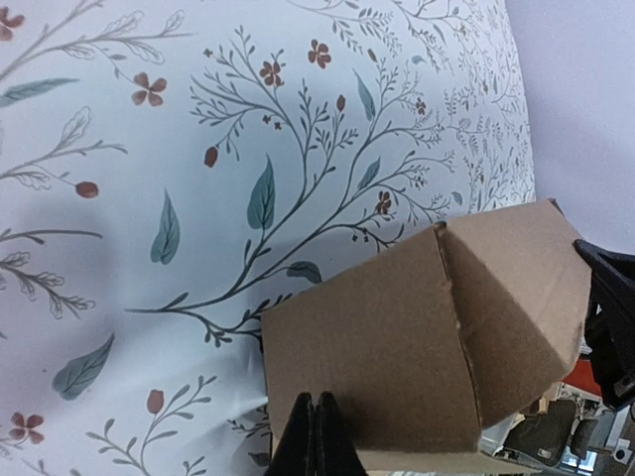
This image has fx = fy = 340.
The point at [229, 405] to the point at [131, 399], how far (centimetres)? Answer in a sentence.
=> Between the point at [229, 405] and the point at [131, 399], the distance is 4.7 centimetres.
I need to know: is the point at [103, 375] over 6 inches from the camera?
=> no
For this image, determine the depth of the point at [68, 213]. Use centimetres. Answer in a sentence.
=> Measured from the camera, the point at [68, 213] is 9.1 centimetres away.
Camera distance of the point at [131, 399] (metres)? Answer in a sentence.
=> The point at [131, 399] is at a depth of 0.107 metres.
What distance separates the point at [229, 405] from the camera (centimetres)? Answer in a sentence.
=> In this image, the depth of the point at [229, 405] is roughly 13.8 centimetres.
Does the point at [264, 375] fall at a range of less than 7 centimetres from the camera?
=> no
